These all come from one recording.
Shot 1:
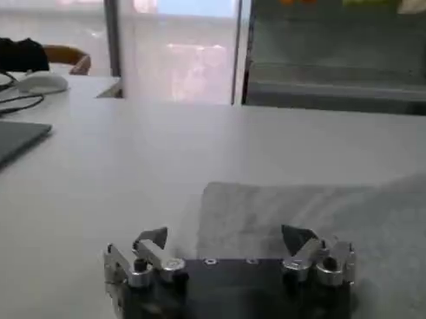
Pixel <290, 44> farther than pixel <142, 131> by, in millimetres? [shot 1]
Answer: 953 millimeters more distance.
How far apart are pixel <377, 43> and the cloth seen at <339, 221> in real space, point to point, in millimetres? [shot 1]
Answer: Straight line: 1439 millimeters.
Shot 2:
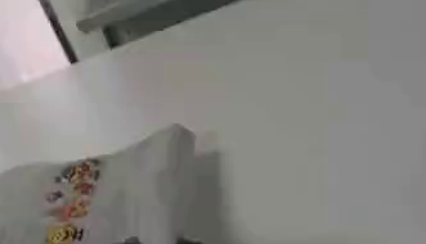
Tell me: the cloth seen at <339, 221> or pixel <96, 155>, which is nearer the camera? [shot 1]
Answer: The cloth seen at <339, 221>, it seems.
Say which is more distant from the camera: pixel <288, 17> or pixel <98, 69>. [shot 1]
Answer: The farther one is pixel <98, 69>.
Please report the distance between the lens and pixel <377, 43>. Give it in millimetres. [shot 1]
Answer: 1384 millimeters or so.
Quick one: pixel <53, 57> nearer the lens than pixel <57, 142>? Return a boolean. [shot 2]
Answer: false
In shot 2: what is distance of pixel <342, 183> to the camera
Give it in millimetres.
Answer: That's 246 millimeters.
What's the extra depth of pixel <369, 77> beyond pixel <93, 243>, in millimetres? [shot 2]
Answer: Estimated 91 millimeters.
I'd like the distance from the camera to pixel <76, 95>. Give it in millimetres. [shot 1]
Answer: The depth is 597 millimeters.
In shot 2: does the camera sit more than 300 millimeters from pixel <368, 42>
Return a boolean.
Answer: true
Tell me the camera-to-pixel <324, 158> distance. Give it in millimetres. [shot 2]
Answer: The camera is 267 millimeters from pixel <324, 158>.
